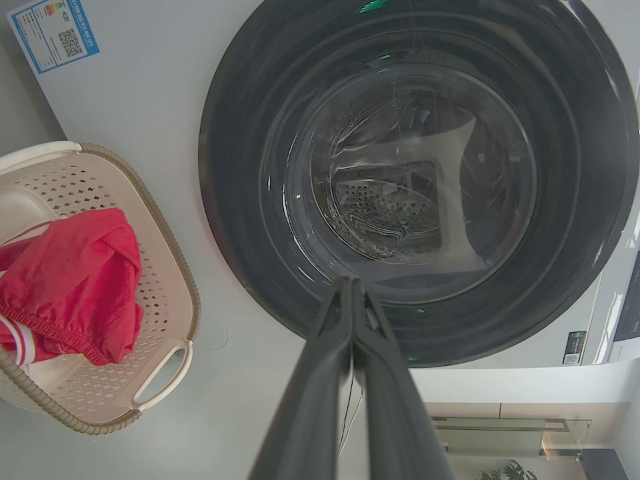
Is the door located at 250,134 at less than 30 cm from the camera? no
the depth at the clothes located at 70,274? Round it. 32 cm
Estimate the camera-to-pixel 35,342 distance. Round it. 35 cm
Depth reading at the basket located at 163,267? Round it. 47 cm
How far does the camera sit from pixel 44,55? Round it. 41 cm
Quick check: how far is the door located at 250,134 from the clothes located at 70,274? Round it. 22 cm
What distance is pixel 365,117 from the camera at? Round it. 40 cm
